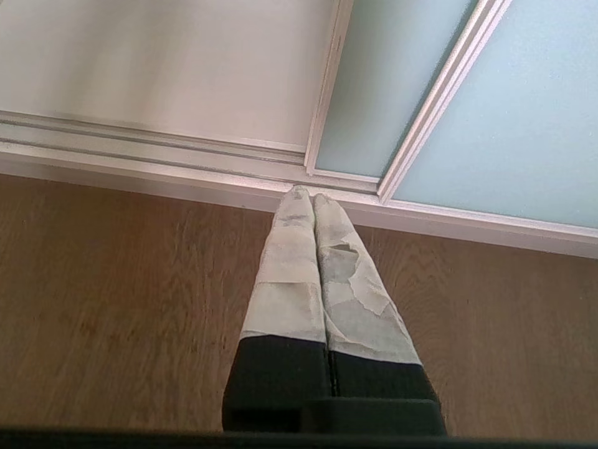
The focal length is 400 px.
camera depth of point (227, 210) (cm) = 75.6
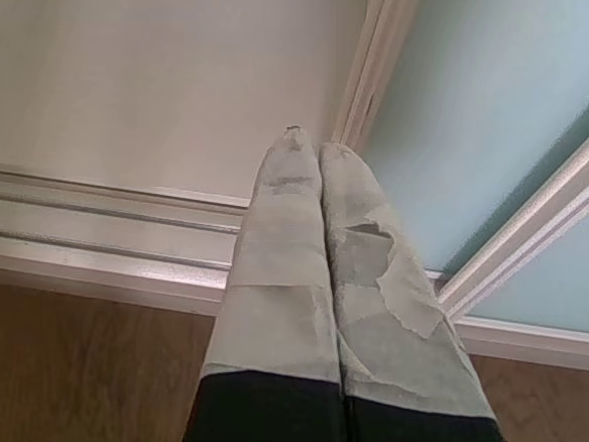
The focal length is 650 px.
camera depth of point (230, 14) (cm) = 74.7
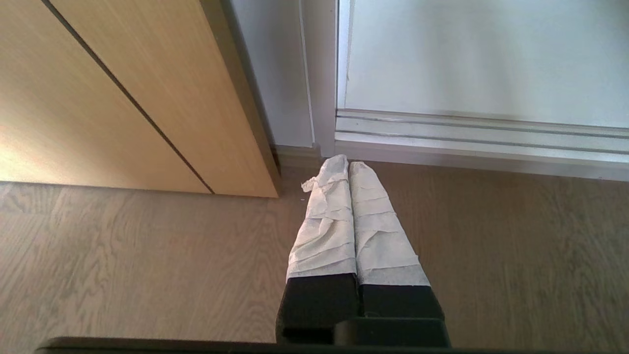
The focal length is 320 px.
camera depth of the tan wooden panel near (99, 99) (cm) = 42.3
